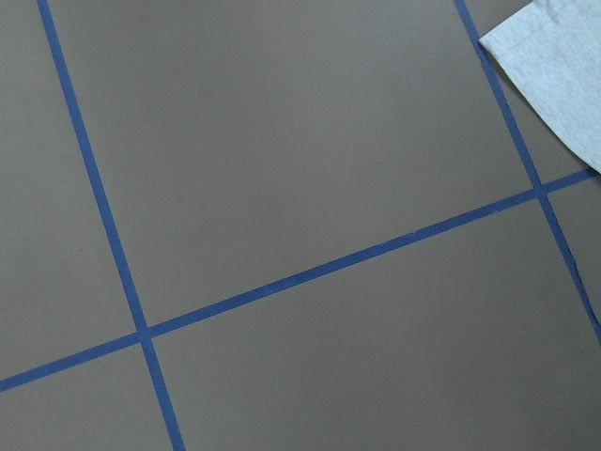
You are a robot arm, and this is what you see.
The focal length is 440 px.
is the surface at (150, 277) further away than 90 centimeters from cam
no
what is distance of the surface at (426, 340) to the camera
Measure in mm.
Estimated at 409 millimeters.
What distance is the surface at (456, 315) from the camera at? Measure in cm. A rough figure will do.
41 centimeters or so.
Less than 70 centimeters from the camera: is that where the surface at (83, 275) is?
yes
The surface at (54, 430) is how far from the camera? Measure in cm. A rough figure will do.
Around 39 centimeters.
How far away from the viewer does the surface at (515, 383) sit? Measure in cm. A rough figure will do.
Maybe 41 centimeters.
